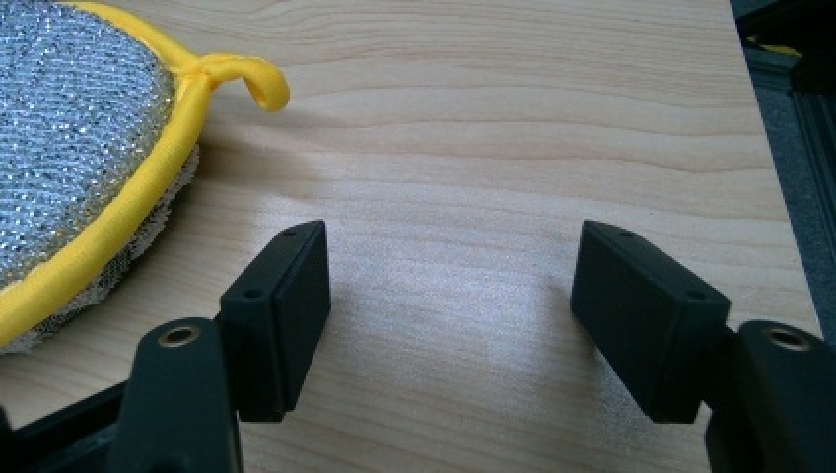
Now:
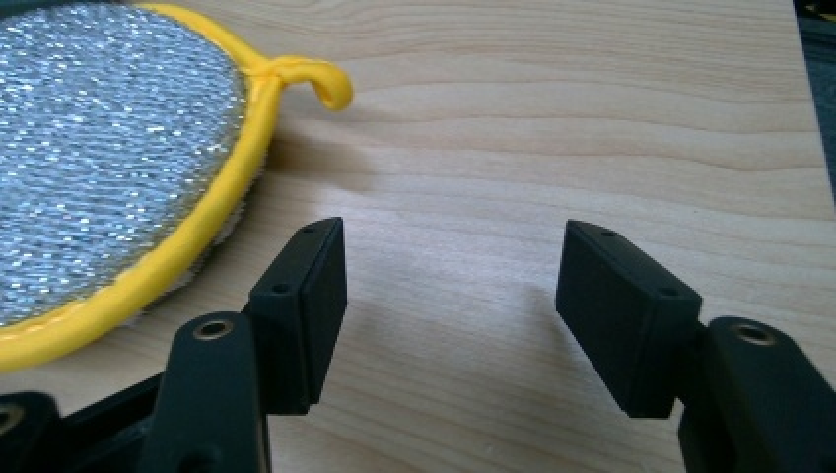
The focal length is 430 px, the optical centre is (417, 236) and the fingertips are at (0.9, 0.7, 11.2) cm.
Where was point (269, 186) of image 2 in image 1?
[199, 194]
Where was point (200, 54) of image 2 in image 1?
[120, 50]
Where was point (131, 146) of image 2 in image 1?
[31, 146]
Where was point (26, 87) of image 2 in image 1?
out of view
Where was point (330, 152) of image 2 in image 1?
[269, 159]
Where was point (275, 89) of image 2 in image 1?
[202, 87]
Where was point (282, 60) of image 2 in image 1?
[212, 57]
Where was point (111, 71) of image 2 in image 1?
[17, 67]
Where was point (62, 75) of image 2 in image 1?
out of view
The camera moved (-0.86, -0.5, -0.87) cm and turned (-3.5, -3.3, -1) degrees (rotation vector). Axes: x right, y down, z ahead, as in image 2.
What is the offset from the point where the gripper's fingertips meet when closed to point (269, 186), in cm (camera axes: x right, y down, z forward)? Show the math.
Match in image 1: (199, 194)
Lens distortion: small
With the camera's turn undone = (199, 194) rotated by (3.5, 3.3, 1) degrees = (229, 165)
Shift in x = 229 - 269 = -40 px
Pixels from centre = 229 - 417 = -188 px
Depth = (focal length * move right - pixels from centre * move ahead) / shift = (430 * (-0.86) - (-188) * (-0.87)) / (-40) = (-369.8 - 163.56) / (-40) = -533.36 / (-40) = 13.3 cm
Right of the camera = (x - centre x) * depth / focal length = (269 - 417) * 13.3 / 430 = -4.6 cm
Down from the camera = (y - centre y) * depth / focal length = (186 - 236) * 13.3 / 430 = -1.5 cm
Offset = (right, down, depth) - fingertips = (-4.6, -1.5, 13.3) - (0.9, 0.7, 11.2) = (-5.5, -2.2, 2.1) cm
Would the fingertips close on that exact spot? no
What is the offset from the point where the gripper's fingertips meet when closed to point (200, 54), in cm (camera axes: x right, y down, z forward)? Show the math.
Match in image 1: (120, 50)
Lens distortion: small
With the camera's turn undone = (120, 50) rotated by (3.5, 3.3, 1) degrees = (151, 21)
Shift in x = 151 - 200 = -49 px
Pixels from centre = 151 - 417 = -266 px
Depth = (focal length * move right - pixels from centre * move ahead) / shift = (430 * (-0.86) - (-266) * (-0.87)) / (-49) = (-369.8 - 231.42) / (-49) = -601.22 / (-49) = 12.3 cm
Right of the camera = (x - centre x) * depth / focal length = (200 - 417) * 12.3 / 430 = -6.2 cm
Down from the camera = (y - centre y) * depth / focal length = (54 - 236) * 12.3 / 430 = -5.2 cm
Offset = (right, down, depth) - fingertips = (-6.2, -5.2, 12.3) - (0.9, 0.7, 11.2) = (-7.1, -5.9, 1.1) cm
Would the fingertips close on that exact spot? no
